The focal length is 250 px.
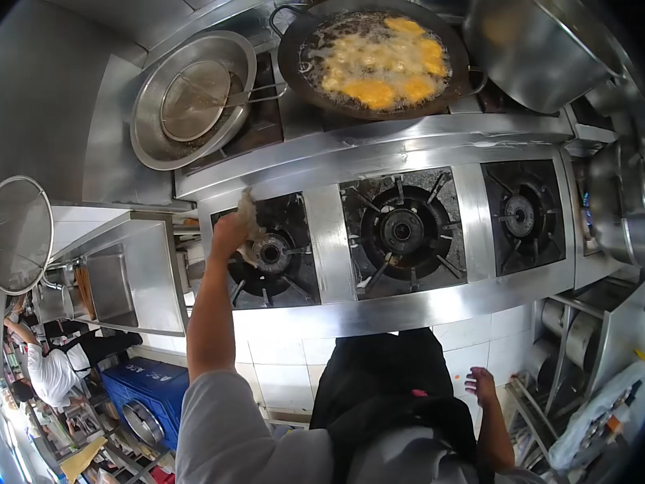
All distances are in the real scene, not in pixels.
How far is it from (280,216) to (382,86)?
0.412 metres

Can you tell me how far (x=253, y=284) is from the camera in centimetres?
70.6

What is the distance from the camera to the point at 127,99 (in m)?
0.433

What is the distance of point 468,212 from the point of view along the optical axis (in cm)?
55.8

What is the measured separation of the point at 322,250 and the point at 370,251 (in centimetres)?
12.2

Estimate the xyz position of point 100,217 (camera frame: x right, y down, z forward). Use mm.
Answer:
(-689, -84, 541)

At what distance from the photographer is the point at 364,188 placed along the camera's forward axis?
1.999 ft

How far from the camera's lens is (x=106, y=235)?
2.445ft

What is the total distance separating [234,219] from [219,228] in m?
0.046

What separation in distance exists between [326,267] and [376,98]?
0.424 metres

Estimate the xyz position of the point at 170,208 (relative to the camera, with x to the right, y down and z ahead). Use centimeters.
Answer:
(-43.9, -10.1, 61.9)

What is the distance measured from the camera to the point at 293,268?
2.303 feet

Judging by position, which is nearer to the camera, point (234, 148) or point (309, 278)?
point (234, 148)

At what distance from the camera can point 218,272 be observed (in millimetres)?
475

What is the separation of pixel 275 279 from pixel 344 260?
0.905ft

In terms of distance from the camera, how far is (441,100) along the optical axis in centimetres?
38.9

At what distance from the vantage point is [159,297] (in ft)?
2.246

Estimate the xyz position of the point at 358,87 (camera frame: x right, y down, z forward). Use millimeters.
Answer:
(77, -307, 422)

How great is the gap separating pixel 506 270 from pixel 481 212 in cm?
17.2
